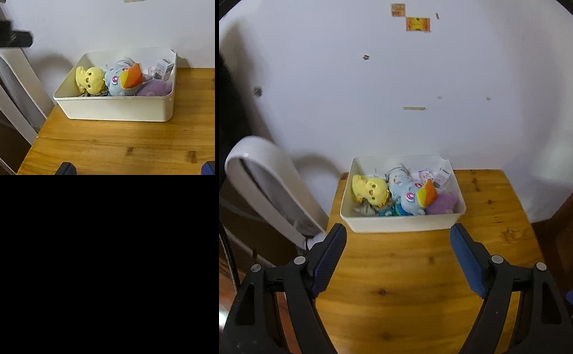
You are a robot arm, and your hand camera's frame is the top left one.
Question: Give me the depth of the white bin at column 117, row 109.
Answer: 46.2 centimeters.

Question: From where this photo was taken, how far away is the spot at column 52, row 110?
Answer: 60.2 centimeters.

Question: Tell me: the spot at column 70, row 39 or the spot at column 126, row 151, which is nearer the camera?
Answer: The spot at column 126, row 151.

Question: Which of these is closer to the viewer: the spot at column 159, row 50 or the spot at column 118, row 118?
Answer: The spot at column 118, row 118.

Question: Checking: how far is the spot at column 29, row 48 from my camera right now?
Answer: 79.2 centimeters.

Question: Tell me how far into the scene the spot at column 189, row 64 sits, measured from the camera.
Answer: 60.2 centimeters.

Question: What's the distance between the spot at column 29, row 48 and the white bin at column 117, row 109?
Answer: 53.1 centimeters.

